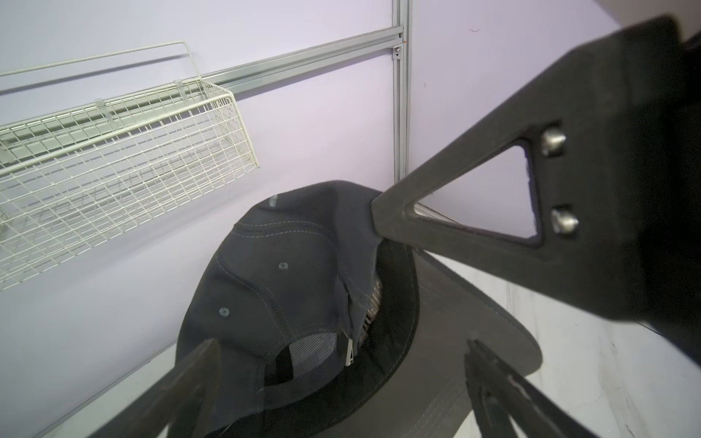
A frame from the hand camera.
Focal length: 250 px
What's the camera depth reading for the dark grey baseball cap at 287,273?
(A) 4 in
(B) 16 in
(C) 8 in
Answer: (C) 8 in
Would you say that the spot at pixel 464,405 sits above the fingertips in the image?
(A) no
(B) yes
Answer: (A) no
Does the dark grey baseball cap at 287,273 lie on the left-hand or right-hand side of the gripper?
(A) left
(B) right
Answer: (A) left
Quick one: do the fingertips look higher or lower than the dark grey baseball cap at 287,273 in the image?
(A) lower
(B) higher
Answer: (A) lower
